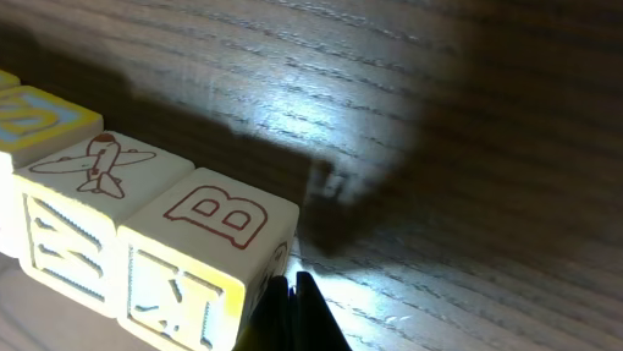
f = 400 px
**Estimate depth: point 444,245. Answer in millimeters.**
91 mm

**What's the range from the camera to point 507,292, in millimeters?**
91 mm

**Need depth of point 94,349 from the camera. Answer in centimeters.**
15.7 cm

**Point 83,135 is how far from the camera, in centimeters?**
10.0 cm

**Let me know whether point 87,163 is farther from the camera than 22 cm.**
No

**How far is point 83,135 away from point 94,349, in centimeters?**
10.4 cm

